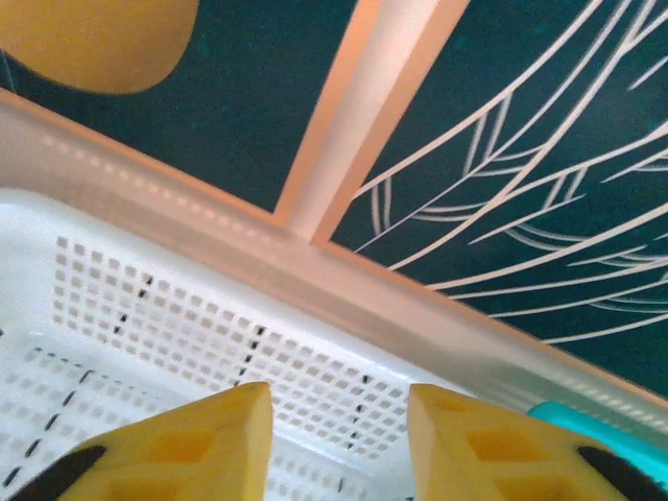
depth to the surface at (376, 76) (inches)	8
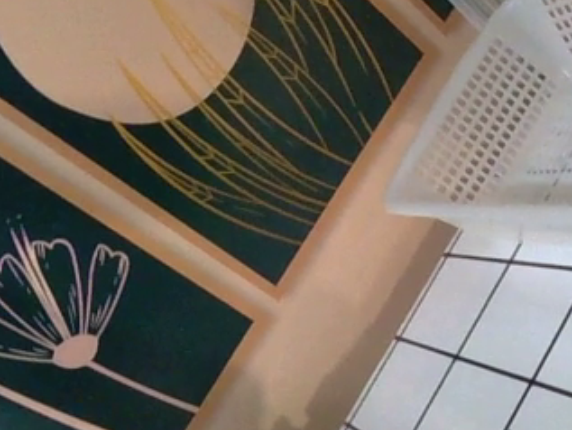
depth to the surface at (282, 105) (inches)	30
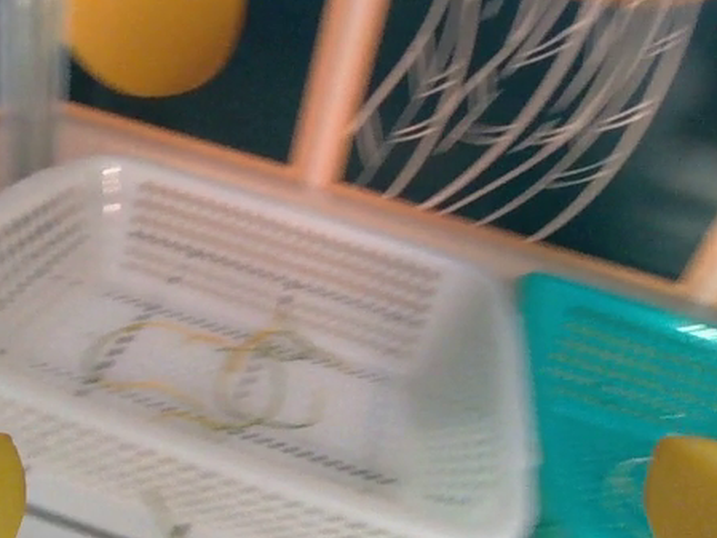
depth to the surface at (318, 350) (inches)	20
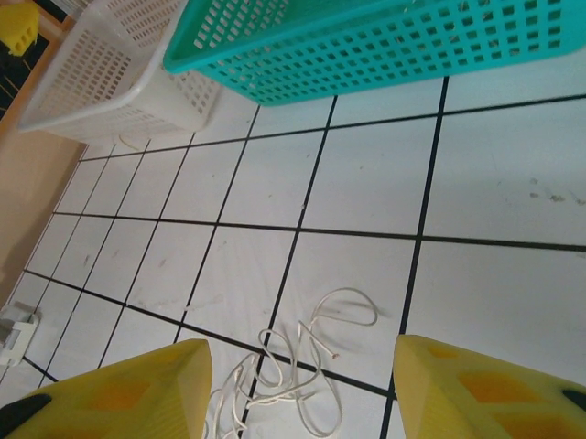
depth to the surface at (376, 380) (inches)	9
